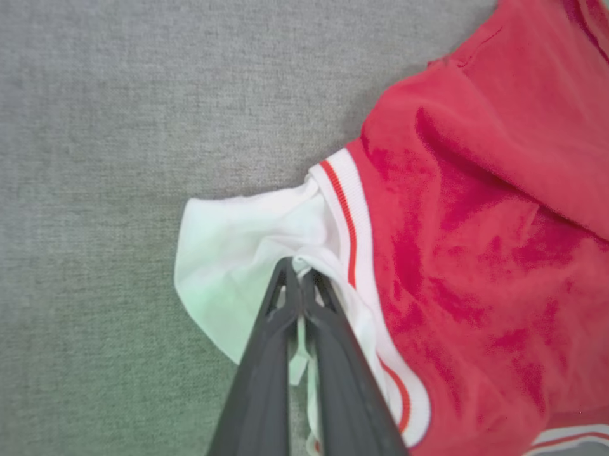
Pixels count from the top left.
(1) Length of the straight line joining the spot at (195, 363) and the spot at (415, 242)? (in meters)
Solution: ~0.100 m.
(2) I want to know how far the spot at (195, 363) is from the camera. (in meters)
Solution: ~0.116 m.
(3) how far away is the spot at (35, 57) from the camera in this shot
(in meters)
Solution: ~0.111 m.
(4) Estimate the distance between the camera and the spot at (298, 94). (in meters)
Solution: ~0.131 m.
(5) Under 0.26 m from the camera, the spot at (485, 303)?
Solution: Yes.
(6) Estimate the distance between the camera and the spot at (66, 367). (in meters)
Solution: ~0.107 m.
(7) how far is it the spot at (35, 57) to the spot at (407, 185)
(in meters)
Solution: ~0.155 m.
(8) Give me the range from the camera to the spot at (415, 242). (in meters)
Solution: ~0.131 m.
